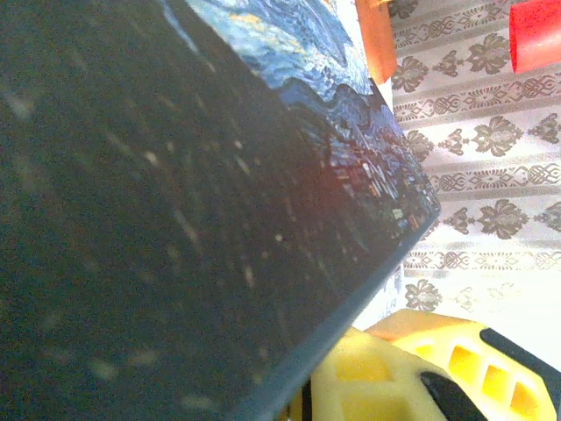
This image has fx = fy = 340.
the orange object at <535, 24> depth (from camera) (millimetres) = 414
